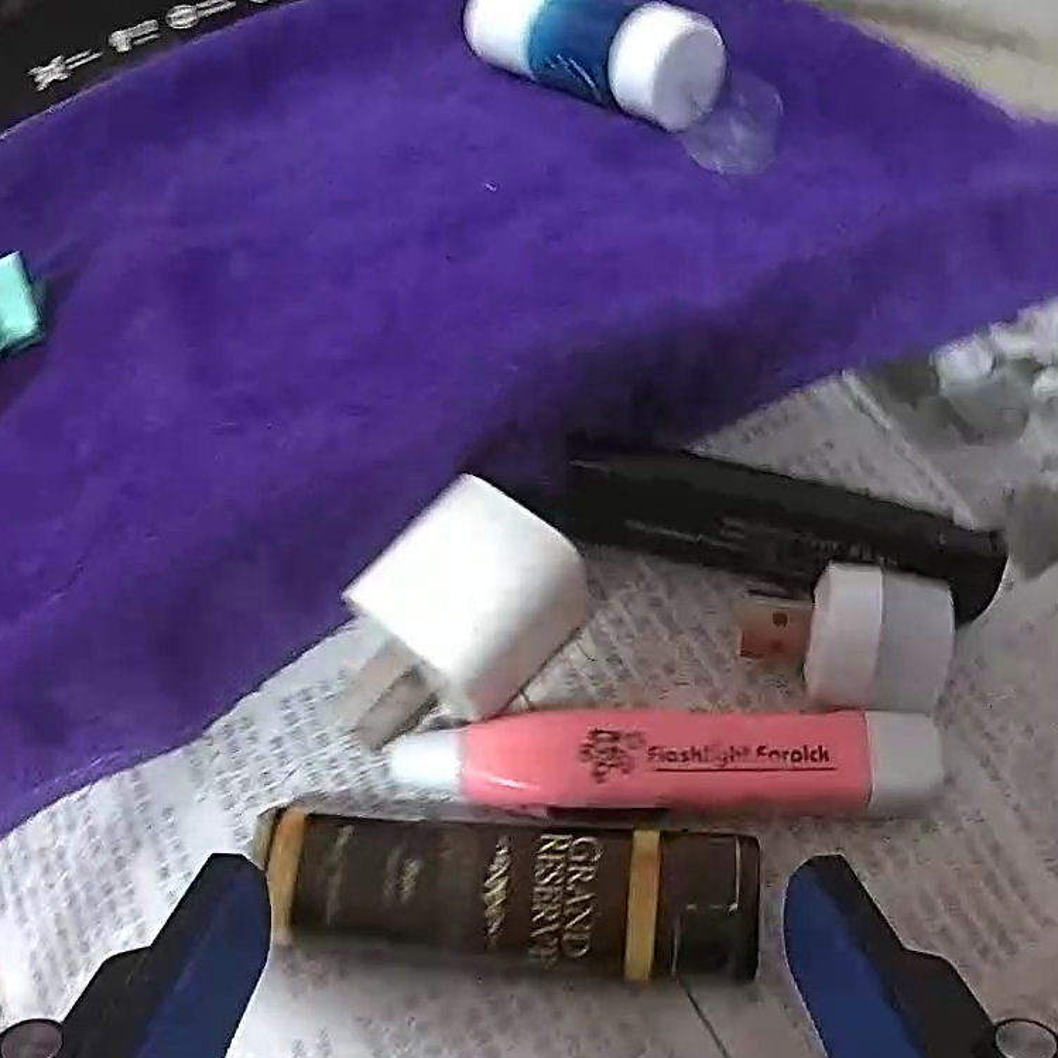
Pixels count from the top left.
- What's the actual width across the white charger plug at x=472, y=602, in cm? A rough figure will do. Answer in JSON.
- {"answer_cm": 3}
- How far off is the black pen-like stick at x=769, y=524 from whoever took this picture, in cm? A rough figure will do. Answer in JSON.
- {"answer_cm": 14}
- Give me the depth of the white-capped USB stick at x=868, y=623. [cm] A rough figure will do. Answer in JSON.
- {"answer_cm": 13}
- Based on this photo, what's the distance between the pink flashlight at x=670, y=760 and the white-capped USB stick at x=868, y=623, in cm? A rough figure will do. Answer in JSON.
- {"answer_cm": 4}
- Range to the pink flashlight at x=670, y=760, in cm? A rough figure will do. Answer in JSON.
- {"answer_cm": 13}
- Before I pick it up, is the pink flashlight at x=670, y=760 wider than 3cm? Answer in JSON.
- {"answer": false}
